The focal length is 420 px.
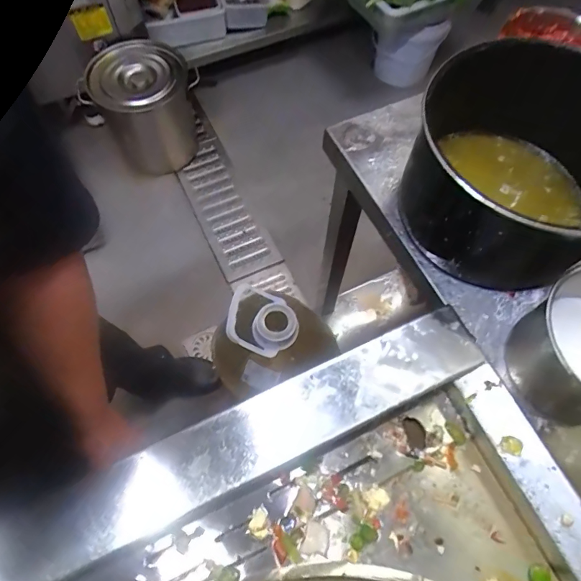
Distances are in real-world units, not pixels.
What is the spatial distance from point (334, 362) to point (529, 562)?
0.262 m

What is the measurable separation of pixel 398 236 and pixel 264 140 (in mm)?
1358

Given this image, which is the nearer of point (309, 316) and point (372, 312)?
point (309, 316)

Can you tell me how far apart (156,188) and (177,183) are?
0.082 meters

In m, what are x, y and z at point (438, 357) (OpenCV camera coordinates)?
(0.152, 0.068, 0.430)

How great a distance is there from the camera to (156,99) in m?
1.215

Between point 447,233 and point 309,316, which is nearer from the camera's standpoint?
point 447,233

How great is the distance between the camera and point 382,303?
117.3cm

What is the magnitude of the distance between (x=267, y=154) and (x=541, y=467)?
5.145 feet

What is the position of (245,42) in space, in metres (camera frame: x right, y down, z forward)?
(-0.159, -0.875, 1.479)

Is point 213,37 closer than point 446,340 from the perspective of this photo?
No

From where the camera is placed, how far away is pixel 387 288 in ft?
3.907

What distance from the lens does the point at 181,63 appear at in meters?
1.266

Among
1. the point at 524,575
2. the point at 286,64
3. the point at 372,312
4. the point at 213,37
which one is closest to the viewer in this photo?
the point at 524,575

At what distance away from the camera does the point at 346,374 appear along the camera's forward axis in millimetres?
424

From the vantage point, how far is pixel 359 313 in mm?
1169

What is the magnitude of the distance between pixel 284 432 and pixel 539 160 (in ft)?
1.495

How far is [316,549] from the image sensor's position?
0.398m

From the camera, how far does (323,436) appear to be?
400 millimetres

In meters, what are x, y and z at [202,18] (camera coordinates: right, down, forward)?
(-0.295, -0.911, 1.402)

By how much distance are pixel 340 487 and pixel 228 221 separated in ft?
3.711

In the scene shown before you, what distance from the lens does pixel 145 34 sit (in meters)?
1.270

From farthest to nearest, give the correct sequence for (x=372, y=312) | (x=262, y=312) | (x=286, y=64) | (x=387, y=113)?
(x=286, y=64) > (x=372, y=312) > (x=262, y=312) > (x=387, y=113)
